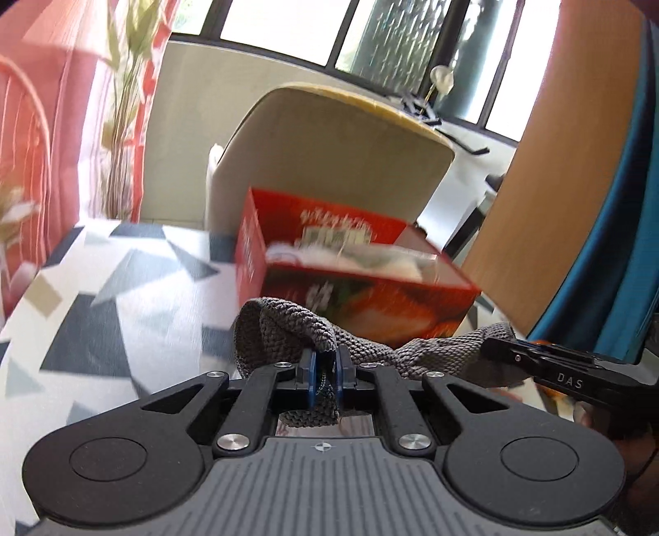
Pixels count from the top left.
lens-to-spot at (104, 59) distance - 32.8 centimeters
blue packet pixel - no blue packet in view
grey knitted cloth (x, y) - (284, 326)
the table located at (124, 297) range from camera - 35.0 centimeters
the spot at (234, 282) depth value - 46.4 centimeters
